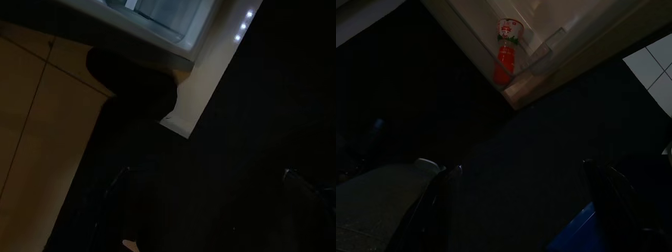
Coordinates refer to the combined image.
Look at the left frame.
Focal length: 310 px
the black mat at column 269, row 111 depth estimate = 0.600 meters
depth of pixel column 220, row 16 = 0.607 meters
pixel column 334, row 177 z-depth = 0.576 meters
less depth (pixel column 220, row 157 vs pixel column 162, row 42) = pixel column 162, row 42
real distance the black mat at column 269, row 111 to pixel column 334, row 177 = 0.176 meters
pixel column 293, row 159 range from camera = 0.596 meters
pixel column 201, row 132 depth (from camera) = 0.647 meters
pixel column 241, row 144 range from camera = 0.623 meters
